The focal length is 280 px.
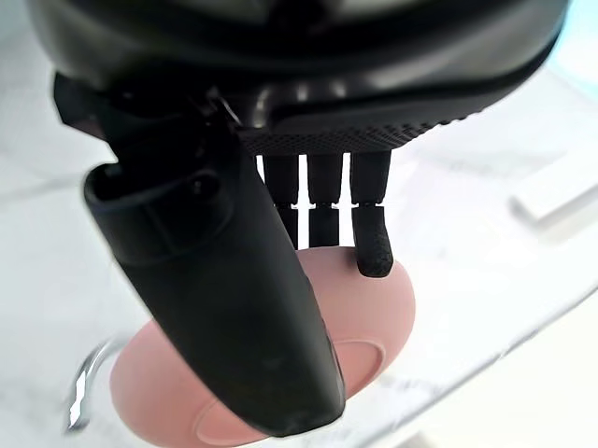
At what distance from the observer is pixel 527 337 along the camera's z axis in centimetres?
47.4

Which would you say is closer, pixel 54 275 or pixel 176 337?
pixel 176 337

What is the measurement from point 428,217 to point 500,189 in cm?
15.7

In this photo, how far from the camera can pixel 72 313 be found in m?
0.578

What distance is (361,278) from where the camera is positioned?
0.128m

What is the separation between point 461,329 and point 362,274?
476 millimetres

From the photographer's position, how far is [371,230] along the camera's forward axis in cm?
12.3

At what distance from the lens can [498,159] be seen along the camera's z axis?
1.967 feet

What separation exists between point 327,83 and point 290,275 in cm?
4.0

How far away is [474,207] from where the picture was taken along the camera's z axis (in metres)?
0.571

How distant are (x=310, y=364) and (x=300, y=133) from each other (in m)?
0.060

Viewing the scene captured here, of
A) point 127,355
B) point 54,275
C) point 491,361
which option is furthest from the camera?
point 54,275

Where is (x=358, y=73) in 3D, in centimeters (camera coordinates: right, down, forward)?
(0.9, -2.5, 4.6)

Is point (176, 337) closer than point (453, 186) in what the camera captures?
Yes

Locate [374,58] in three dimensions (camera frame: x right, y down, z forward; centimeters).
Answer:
(1.1, -2.7, 4.4)

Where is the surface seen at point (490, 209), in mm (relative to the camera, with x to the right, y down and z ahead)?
(375, -36, 564)

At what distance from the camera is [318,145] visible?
8.2cm

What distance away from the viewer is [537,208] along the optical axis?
53.2 cm

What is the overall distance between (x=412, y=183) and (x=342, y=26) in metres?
0.620

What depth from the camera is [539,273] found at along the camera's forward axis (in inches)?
19.94

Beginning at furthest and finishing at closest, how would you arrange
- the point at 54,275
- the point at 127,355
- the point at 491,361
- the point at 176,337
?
the point at 54,275 → the point at 491,361 → the point at 127,355 → the point at 176,337

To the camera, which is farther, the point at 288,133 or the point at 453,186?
the point at 453,186

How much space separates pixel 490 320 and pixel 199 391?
1.740 feet
